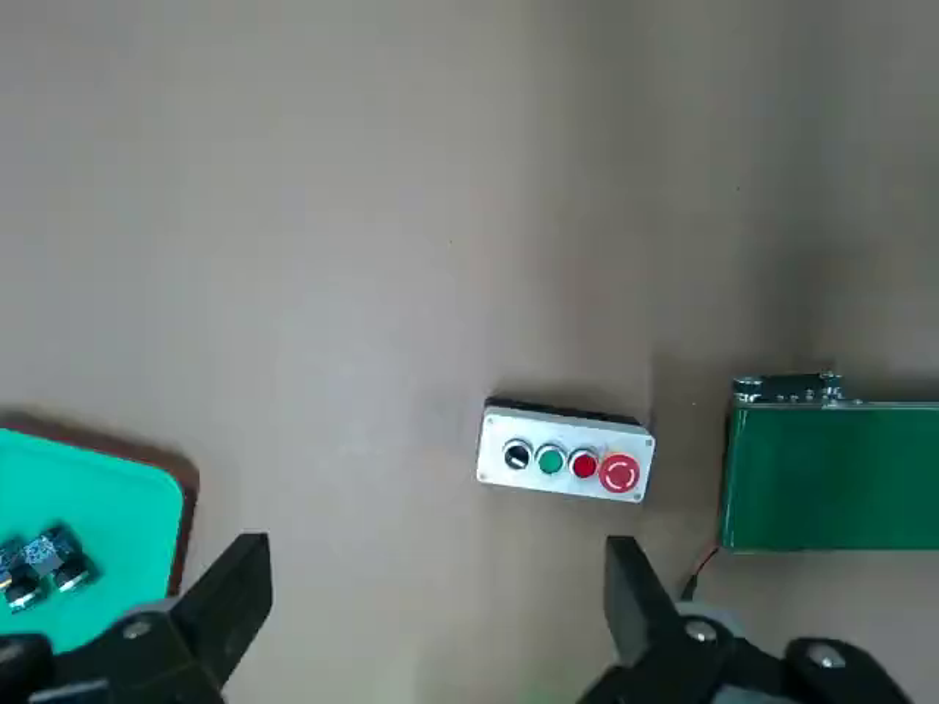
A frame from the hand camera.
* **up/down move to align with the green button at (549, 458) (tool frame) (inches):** down by 3.7
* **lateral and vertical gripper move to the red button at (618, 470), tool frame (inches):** right by 5.6 / down by 4.1
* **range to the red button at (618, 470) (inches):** 21.6
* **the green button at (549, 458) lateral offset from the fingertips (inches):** right by 3.0
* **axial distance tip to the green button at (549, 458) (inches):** 15.4
